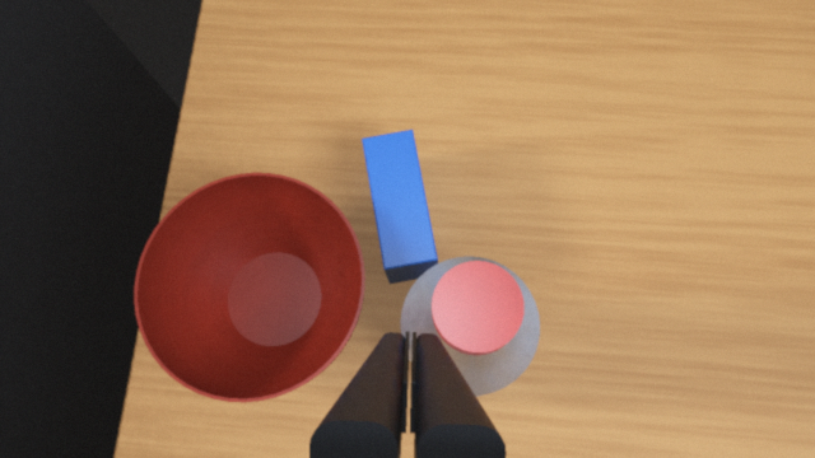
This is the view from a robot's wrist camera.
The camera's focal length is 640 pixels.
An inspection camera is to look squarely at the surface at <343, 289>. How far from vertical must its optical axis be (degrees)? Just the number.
54
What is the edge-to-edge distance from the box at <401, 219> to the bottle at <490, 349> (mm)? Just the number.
16
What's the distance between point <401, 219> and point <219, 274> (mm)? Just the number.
115
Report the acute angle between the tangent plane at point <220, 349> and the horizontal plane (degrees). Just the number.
51
